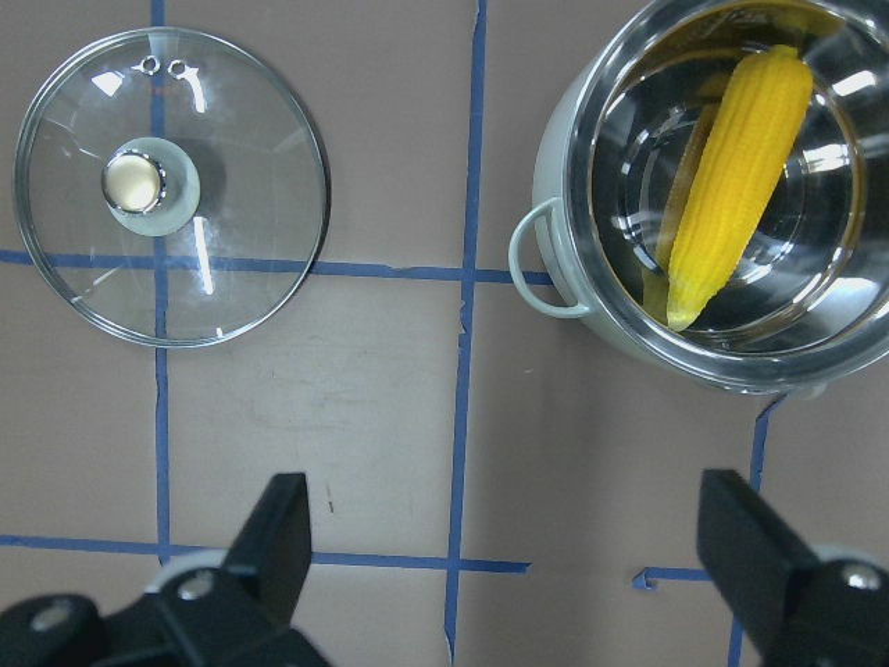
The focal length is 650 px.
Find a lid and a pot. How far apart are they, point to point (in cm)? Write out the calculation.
Lid: at (174, 188), depth ≈ 45.1 cm
Pot: at (798, 320), depth ≈ 43.2 cm
Difference across the image ≈ 43.3 cm
Depth difference = 45.1 - 43.2 = 1.9 cm
Straight-line distance = sqrt(difference across the image^2 + depth difference^2) = sqrt(43.3^2 + 1.9^2) = 43.3 cm
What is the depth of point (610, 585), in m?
0.54
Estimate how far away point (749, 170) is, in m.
0.41
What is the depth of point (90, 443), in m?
0.52
